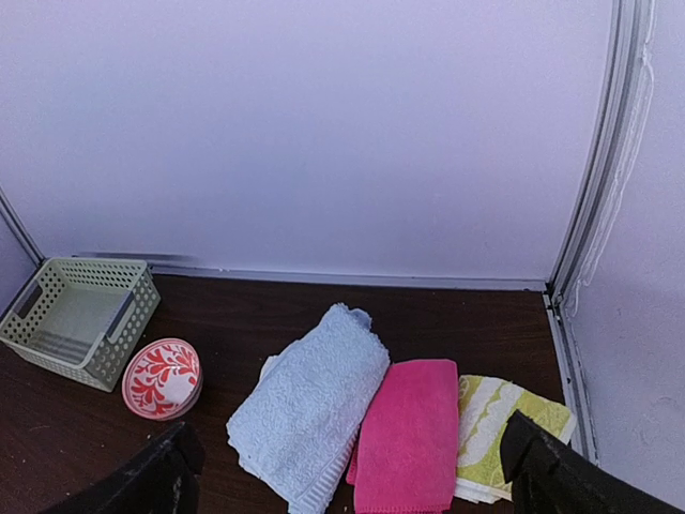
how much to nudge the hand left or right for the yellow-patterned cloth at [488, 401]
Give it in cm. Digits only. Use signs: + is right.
+14.2
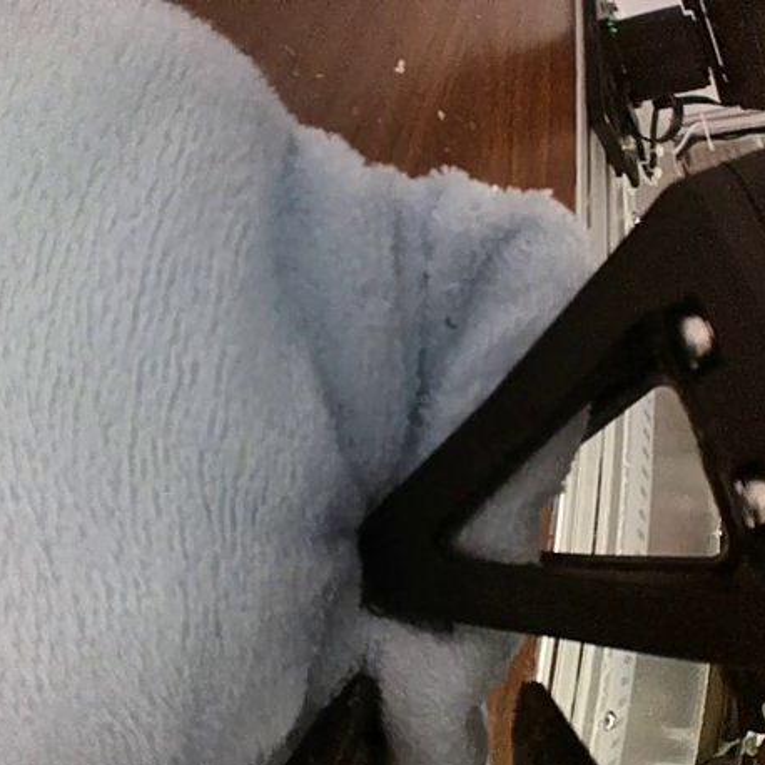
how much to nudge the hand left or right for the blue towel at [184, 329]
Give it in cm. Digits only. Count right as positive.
-2.9
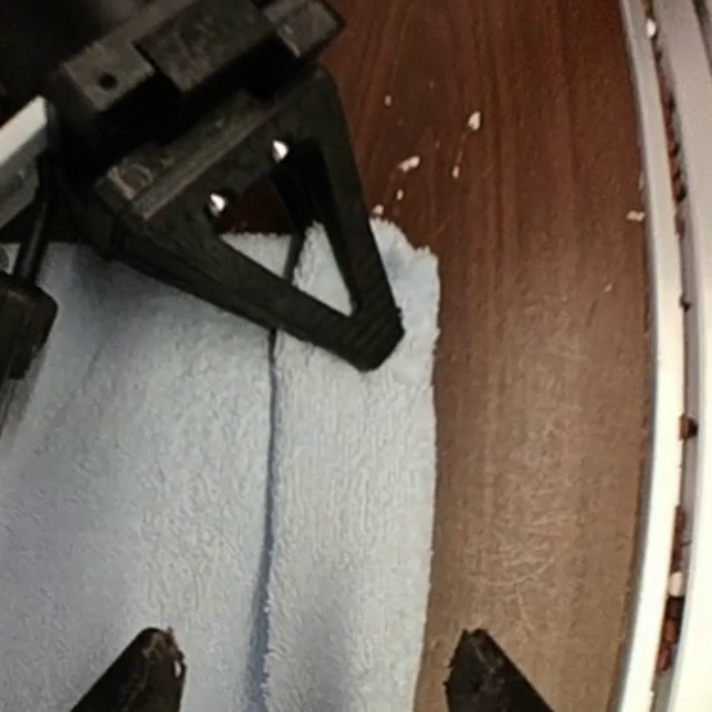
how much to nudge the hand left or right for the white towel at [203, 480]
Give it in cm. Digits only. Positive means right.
-2.9
